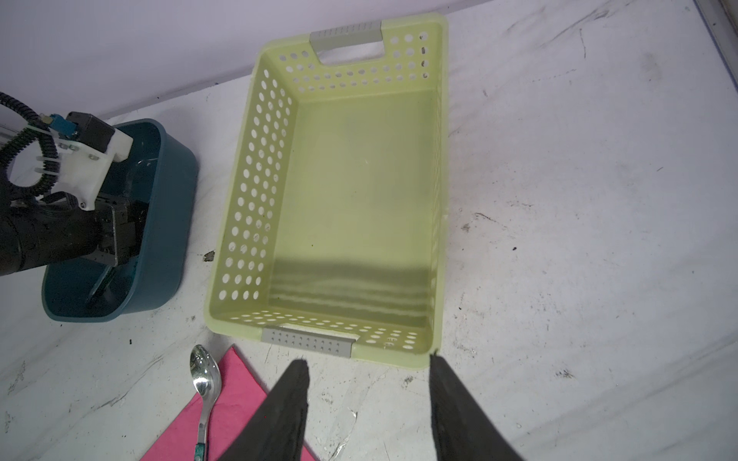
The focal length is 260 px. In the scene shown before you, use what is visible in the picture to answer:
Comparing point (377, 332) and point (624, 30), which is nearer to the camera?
point (377, 332)

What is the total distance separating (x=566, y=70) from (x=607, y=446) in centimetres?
33.7

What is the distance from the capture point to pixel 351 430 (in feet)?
0.852

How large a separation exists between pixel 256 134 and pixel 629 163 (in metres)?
0.382

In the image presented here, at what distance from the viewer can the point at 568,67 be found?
28.6 centimetres

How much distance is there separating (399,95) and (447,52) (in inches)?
3.90

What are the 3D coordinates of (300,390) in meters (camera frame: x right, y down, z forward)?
(-0.021, 0.051, 0.084)

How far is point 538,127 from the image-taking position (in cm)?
28.0

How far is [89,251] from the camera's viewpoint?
0.294 meters

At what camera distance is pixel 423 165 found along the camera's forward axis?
300 millimetres

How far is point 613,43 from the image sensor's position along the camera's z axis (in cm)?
28.0

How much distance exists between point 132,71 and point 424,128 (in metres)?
0.502

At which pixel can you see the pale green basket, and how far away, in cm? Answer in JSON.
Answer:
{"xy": [248, 199], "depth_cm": 28.2}

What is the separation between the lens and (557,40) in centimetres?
29.6

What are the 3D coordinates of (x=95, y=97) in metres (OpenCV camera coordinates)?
(-0.501, -0.219, 0.481)

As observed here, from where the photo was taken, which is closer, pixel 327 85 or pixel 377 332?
pixel 377 332

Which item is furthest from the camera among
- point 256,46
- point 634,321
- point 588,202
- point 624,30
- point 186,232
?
point 256,46

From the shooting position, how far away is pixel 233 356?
0.305m
